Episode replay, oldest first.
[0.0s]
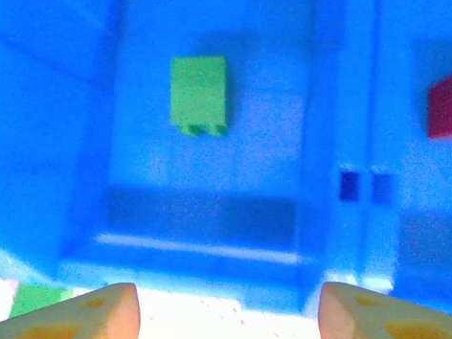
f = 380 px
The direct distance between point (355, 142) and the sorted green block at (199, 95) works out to 10.6 cm.
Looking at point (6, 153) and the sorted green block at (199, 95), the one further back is the sorted green block at (199, 95).
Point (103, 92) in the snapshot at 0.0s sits 23.3 cm from the camera.
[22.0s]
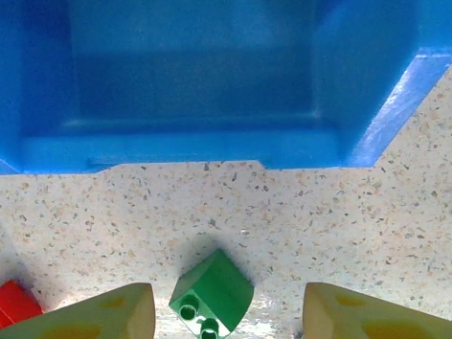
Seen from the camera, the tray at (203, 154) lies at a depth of 14.8 cm.
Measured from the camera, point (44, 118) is 17.4 cm away.
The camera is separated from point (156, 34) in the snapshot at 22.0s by 19.1 cm.
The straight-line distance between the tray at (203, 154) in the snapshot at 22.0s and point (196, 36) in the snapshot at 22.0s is 7.6 cm.
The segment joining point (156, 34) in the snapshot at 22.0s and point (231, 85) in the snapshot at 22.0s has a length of 4.7 cm.
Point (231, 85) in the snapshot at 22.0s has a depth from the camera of 19.4 cm.
